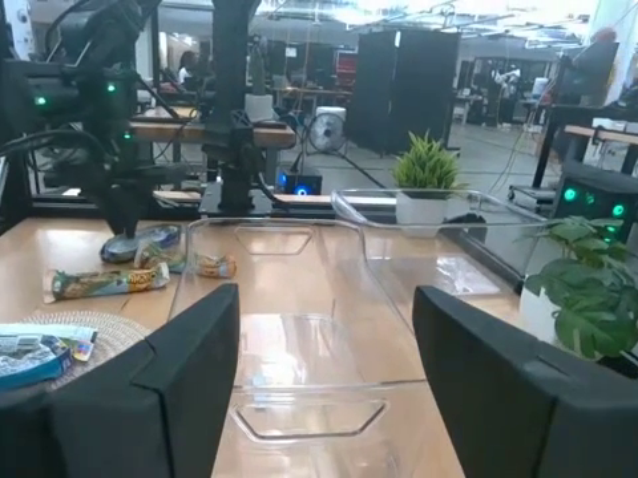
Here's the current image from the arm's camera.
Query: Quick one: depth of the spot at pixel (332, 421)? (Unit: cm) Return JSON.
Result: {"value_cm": 32.6}
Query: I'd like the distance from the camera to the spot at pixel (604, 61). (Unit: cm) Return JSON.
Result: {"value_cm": 374.3}
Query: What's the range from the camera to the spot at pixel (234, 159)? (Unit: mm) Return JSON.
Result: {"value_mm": 685}
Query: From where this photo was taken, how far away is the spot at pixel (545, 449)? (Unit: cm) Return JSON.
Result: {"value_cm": 6.3}
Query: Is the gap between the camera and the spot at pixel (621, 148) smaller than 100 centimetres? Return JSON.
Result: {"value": false}
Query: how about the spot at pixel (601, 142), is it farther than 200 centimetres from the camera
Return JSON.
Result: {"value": true}
